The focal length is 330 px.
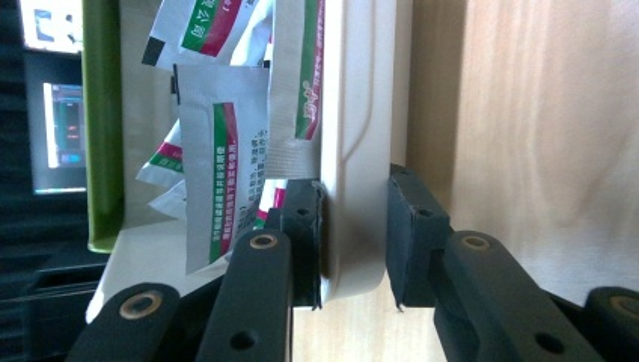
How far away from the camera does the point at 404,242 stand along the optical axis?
0.080m

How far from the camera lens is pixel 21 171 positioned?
4.977 ft

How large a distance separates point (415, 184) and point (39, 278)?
1664 millimetres

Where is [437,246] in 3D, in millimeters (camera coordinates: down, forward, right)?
(15, 76, 28)

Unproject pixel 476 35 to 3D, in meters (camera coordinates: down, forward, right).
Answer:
(-0.051, 0.113, 0.055)

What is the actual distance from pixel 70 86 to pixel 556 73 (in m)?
1.798

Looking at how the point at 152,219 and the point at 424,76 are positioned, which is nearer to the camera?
the point at 424,76

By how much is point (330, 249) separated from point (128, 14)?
0.162 metres

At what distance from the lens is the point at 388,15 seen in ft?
0.296

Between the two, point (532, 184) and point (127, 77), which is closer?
point (532, 184)

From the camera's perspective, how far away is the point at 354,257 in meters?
0.093

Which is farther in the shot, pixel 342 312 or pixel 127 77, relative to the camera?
pixel 342 312

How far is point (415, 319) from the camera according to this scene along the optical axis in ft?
0.479

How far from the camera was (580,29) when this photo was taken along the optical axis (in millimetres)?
86

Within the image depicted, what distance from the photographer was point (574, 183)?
0.088 metres

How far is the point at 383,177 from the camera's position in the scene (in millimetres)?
94

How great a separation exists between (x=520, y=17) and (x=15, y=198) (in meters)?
2.068

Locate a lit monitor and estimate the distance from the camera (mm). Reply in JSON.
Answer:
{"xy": [59, 125], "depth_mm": 1439}
